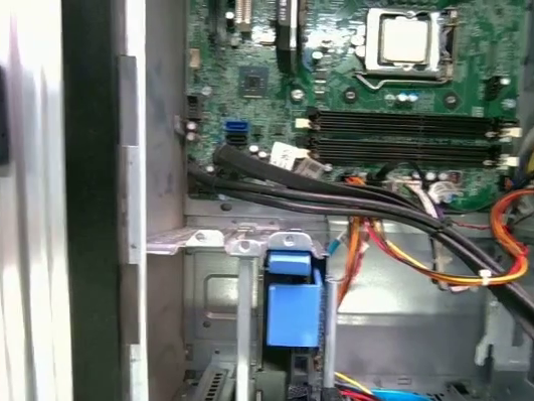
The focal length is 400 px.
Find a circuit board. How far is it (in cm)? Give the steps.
Location: (237, 81)
Edges: (187, 83), (518, 83)
Size in pixels = 518 − 187 = 331 px
Actual size ≈ 24.6 cm
Depth = focal length × actual size / size in pixels = 400 × 24.6 / 331 = 29.7 cm
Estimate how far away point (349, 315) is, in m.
0.329
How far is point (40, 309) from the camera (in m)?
0.325
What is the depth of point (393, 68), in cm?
28.7
